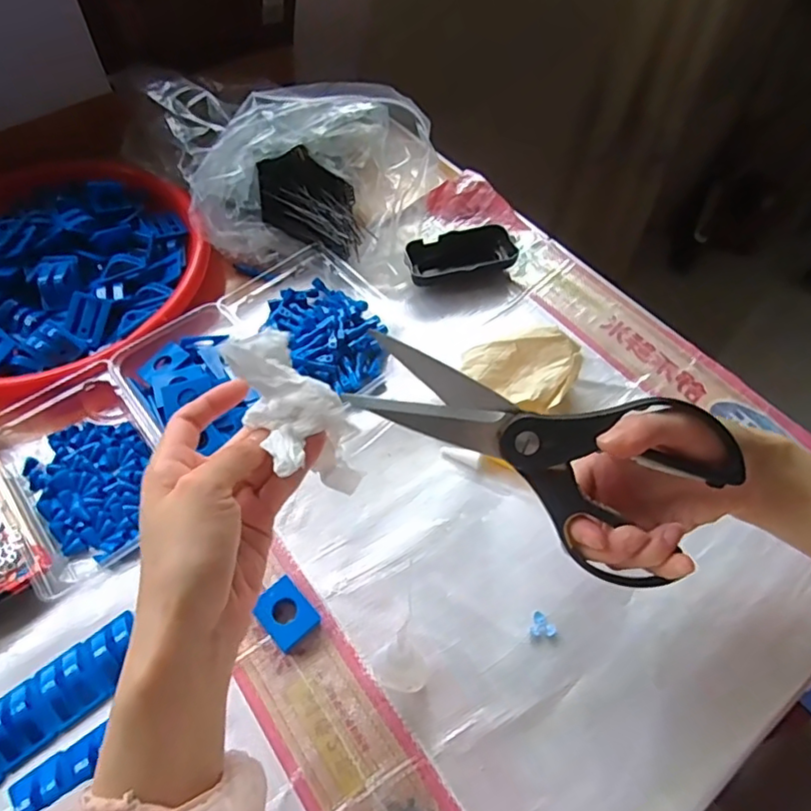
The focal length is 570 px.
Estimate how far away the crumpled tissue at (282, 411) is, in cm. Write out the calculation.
Edge pixels: (246, 337), (349, 494)
Real size across the line of sight ≈ 10.5 cm
Apparent size = √((349 - 246)² + (494 - 337)²) = 188 px
Depth = focal length · real size / apparent size = 570 · 10.5 / 188 = 31.8 cm
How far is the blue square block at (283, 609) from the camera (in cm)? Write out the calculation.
Edge pixels: (265, 590), (305, 638)
Real size across the line of sight ≈ 4.4 cm
Apparent size = √((305 - 265)² + (638 - 590)²) = 62 px
Depth = focal length · real size / apparent size = 570 · 4.4 / 62 = 40.5 cm
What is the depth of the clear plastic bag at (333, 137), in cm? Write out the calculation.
Edge pixels: (178, 164), (431, 173)
Real size across the line of sight ≈ 25.5 cm
Apparent size = √((431 - 178)² + (173 - 164)²) = 253 px
Depth = focal length · real size / apparent size = 570 · 25.5 / 253 = 57.5 cm
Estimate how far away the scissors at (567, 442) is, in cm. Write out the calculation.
Edge pixels: (365, 395), (642, 588)
Real size across the line of sight ≈ 19.1 cm
Apparent size = √((642 - 365)² + (588 - 395)²) = 338 px
Depth = focal length · real size / apparent size = 570 · 19.1 / 338 = 32.2 cm
